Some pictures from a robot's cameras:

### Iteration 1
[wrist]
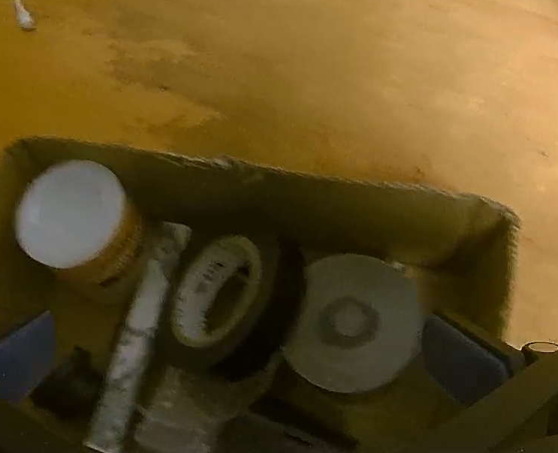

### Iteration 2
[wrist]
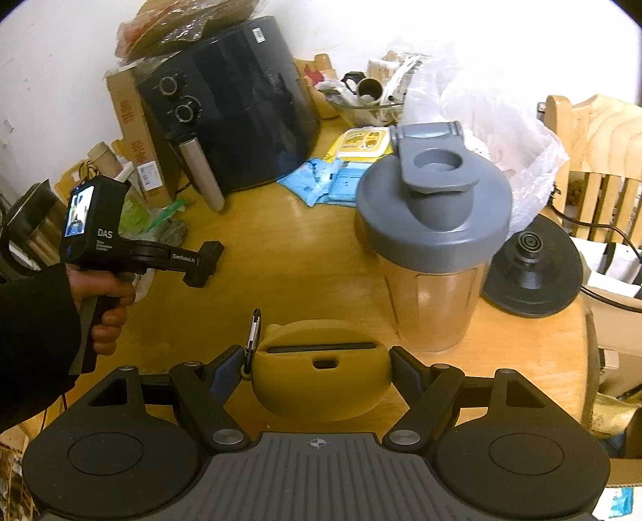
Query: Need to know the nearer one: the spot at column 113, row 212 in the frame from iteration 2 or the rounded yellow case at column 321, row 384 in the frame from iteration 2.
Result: The rounded yellow case at column 321, row 384 in the frame from iteration 2
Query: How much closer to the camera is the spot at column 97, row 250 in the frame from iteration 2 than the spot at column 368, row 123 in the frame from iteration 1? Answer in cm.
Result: 9.7 centimeters
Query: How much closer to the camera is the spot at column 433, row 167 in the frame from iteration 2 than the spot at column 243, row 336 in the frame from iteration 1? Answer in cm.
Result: 9.0 centimeters
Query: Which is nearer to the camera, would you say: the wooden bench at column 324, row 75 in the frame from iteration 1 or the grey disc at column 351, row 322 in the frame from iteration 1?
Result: The grey disc
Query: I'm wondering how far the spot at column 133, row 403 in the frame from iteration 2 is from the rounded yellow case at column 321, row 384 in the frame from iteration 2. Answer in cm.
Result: 6.7 centimeters
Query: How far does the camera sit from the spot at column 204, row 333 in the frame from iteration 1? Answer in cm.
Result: 23.7 centimeters
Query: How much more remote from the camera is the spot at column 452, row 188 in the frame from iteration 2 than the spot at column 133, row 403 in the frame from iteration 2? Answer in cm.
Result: 4.4 centimeters
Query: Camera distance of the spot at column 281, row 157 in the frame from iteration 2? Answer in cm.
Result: 49.3 centimeters
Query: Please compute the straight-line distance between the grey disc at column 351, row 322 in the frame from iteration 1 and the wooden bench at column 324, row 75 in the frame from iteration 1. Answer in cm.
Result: 18.0 centimeters
